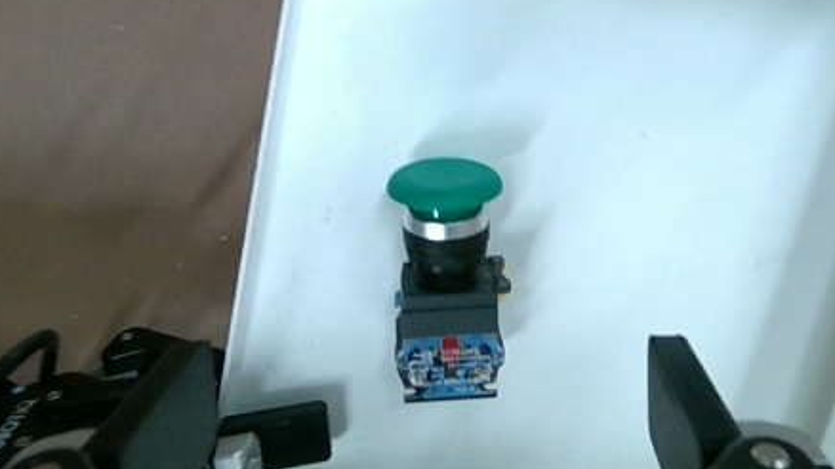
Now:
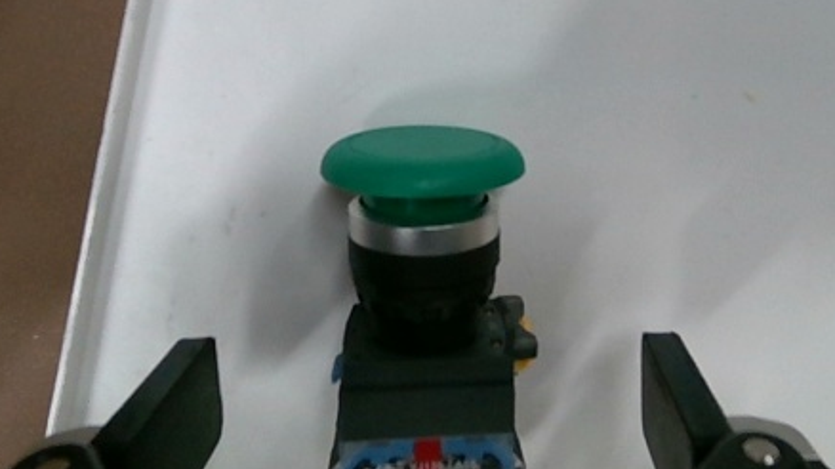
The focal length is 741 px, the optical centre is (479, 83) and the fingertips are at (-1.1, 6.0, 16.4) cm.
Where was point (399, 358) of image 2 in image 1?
[432, 293]
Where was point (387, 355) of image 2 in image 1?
[426, 292]
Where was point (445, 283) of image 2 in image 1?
[458, 253]
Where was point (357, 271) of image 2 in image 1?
[408, 245]
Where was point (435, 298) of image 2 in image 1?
[452, 261]
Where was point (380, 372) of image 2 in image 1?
[422, 302]
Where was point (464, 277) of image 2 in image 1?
[468, 249]
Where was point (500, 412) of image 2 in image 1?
[490, 322]
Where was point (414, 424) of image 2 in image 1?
[442, 329]
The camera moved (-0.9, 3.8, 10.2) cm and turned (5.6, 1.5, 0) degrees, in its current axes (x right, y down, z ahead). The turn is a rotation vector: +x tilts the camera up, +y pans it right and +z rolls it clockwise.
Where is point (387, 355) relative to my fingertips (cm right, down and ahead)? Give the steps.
Same point in image 1: (426, 292)
Lens distortion: too large to triangulate
Depth ≈ 16.2 cm
Right of the camera = (x − centre x) × depth / focal length = (387 − 479) × 16.2 / 741 = -2.0 cm
Down from the camera = (y − centre y) × depth / focal length = (355 − 83) × 16.2 / 741 = 5.9 cm
Offset = (right, down, depth) − fingertips = (-2.0, 5.9, 16.2) − (-1.1, 6.0, 16.4) = (-0.9, -0.1, -0.2) cm
Is that point where the fingertips would close? yes
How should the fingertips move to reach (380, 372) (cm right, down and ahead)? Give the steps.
Same point in image 1: (422, 302)
Lens distortion: too large to triangulate
Depth ≈ 15.7 cm
Right of the camera = (x − centre x) × depth / focal length = (380 − 479) × 15.7 / 741 = -2.1 cm
Down from the camera = (y − centre y) × depth / focal length = (372 − 83) × 15.7 / 741 = 6.1 cm
Offset = (right, down, depth) − fingertips = (-2.1, 6.1, 15.7) − (-1.1, 6.0, 16.4) = (-1.0, 0.1, -0.7) cm
Is that point where the fingertips would close? yes
